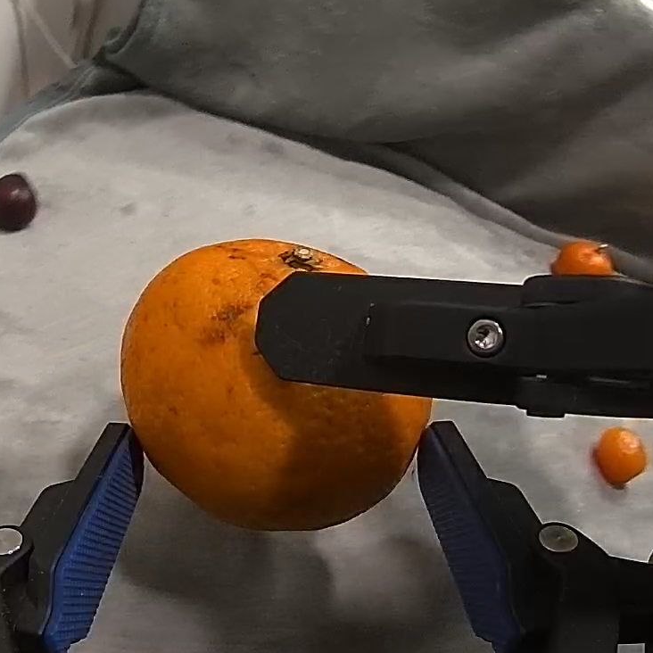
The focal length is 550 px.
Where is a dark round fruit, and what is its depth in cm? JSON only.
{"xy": [12, 202], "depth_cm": 20.6}
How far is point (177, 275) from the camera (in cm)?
11.5
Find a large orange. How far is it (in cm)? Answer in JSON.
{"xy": [264, 451], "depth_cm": 9.8}
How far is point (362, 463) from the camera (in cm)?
10.1
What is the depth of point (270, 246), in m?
0.119
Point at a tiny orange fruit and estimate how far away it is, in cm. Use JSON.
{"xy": [621, 455], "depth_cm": 21.3}
